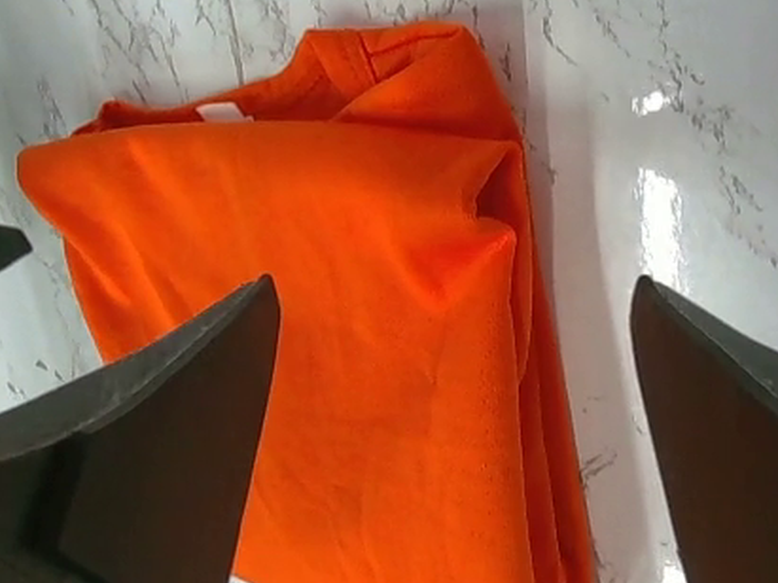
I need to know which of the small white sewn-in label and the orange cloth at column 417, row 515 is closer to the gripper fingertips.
orange cloth

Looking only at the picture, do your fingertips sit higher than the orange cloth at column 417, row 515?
yes

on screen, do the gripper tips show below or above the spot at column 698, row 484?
above

